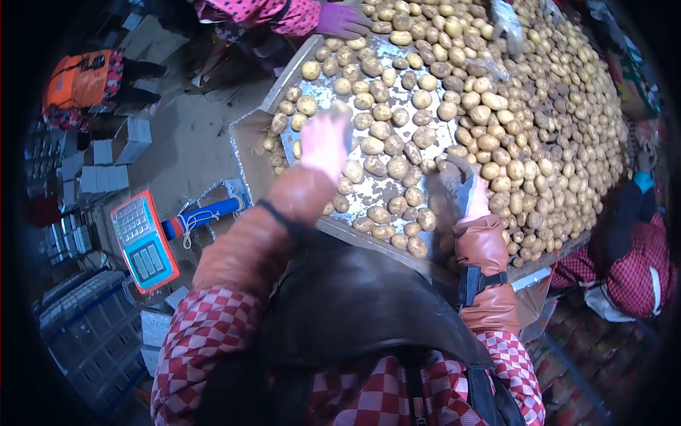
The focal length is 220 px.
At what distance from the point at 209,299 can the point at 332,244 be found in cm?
32.9

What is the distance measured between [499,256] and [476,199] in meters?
0.112

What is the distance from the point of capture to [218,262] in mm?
243

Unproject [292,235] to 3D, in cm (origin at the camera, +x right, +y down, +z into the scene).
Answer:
(-10.0, 3.6, 33.8)

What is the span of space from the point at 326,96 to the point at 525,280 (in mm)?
820

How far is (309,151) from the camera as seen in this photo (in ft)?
1.251

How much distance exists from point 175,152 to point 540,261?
2.464m

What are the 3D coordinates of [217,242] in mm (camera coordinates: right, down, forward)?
(-202, 43, 273)

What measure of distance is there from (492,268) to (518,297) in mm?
702

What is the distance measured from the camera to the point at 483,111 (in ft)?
1.289

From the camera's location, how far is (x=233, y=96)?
1.218 metres

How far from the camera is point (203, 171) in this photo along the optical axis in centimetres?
138.9

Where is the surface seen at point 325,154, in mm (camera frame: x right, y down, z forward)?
(-51, -103, 373)

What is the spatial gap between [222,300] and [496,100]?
2.082ft

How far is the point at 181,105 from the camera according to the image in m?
1.283

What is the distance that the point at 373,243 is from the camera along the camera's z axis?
50.6cm

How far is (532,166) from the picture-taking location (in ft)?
1.329

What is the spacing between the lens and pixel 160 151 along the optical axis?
4.599ft
